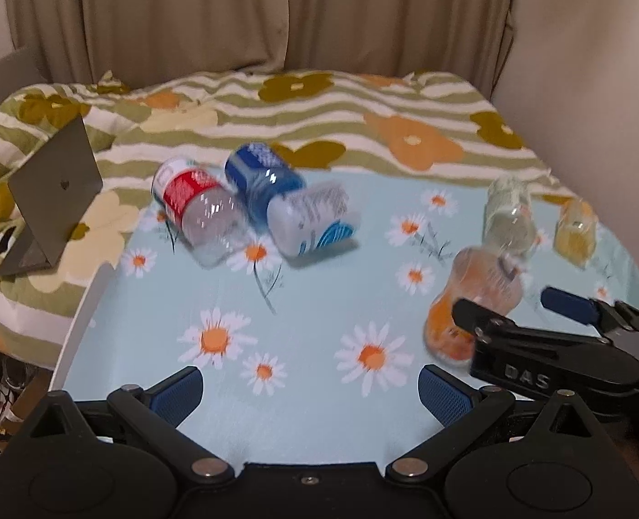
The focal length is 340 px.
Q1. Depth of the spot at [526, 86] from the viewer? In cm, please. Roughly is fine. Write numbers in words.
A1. one hundred three centimetres

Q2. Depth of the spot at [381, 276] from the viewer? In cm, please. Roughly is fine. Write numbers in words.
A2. thirty-two centimetres

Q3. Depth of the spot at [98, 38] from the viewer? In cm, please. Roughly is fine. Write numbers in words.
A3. one hundred three centimetres

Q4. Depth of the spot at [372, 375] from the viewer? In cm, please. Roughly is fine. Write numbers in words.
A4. twenty-five centimetres

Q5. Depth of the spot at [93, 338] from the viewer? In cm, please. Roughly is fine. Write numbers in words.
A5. twenty-four centimetres

